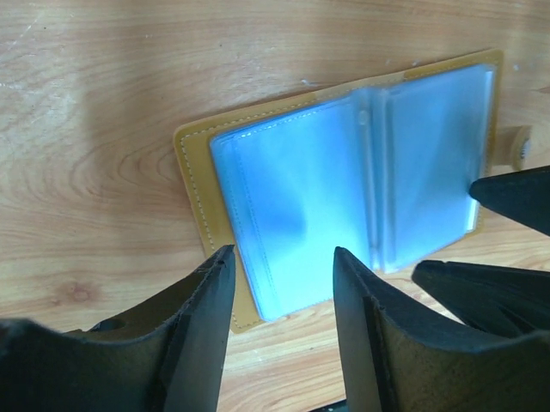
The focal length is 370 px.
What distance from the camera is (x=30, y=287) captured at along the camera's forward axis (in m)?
0.143

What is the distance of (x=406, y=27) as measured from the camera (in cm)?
15.5

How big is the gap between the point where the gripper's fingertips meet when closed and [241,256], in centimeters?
2.6

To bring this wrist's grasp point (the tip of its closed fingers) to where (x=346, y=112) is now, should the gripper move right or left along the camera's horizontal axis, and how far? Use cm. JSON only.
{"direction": "right", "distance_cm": 2.7}

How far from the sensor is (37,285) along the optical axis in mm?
144

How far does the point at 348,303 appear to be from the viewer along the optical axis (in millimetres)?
110

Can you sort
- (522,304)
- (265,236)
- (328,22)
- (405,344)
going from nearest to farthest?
(405,344) < (522,304) < (328,22) < (265,236)

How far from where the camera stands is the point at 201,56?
13.3 cm

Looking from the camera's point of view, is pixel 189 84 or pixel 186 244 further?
pixel 186 244

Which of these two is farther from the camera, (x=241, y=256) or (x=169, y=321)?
(x=241, y=256)

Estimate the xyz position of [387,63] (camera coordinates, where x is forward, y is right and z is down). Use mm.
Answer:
(159, 49, -62)

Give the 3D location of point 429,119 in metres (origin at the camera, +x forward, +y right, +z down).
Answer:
(0.167, 0.070, -0.039)

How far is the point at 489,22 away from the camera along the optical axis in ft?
0.554

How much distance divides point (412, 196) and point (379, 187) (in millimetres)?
21

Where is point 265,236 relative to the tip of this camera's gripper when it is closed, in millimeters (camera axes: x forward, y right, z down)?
(15, -8, -5)

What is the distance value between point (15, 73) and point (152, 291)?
0.094 metres

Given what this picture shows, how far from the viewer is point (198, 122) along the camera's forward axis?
0.141 meters

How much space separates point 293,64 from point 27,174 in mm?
103

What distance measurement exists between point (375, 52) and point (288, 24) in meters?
0.041

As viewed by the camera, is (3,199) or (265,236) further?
(265,236)

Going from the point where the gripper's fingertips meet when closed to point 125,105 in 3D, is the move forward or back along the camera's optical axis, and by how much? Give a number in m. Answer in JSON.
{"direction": "back", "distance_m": 0.019}

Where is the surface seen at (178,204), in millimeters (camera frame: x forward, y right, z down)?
(151, -39, -1)

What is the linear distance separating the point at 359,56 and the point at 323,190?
58 millimetres

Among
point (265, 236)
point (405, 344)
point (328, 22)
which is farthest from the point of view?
point (265, 236)

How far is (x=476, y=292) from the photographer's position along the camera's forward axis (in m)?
0.138

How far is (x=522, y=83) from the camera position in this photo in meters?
0.190

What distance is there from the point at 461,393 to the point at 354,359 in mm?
57
